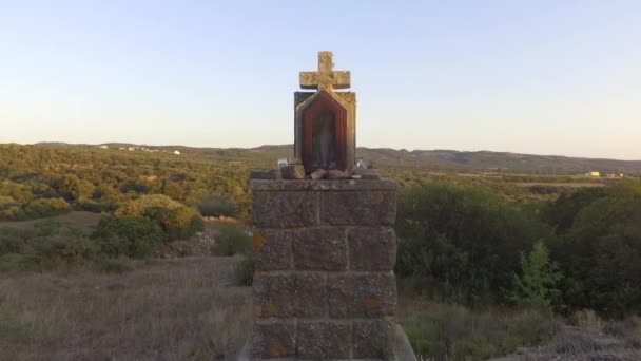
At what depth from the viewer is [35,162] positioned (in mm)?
38688

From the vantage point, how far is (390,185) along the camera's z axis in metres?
3.44

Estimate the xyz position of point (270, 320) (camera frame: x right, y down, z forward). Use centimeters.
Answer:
(-35, 97, 353)

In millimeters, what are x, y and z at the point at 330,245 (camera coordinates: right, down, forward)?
(69, 449, 3512)

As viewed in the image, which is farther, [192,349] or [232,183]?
[232,183]

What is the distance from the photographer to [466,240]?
35.1 feet

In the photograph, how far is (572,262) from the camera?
32.8ft

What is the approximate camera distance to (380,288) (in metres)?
3.53

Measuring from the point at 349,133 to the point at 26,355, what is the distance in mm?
4314

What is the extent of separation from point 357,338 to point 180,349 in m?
2.70

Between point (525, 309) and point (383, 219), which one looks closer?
point (383, 219)

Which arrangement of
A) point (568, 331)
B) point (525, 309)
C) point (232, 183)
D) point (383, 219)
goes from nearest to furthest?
point (383, 219) < point (568, 331) < point (525, 309) < point (232, 183)

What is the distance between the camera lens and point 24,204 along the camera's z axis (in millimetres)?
25234

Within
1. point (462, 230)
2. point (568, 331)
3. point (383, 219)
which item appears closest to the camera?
point (383, 219)

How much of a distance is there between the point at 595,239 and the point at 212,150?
225 feet

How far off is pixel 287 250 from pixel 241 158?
57.3 m

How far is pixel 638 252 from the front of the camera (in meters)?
9.14

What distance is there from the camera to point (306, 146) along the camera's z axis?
378cm

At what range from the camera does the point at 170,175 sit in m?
36.7

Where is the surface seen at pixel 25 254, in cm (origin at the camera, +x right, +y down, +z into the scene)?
(-777, 196, 1338)

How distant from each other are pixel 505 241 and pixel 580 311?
2358mm

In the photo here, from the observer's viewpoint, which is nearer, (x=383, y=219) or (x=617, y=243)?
(x=383, y=219)

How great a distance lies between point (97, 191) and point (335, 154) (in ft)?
97.0
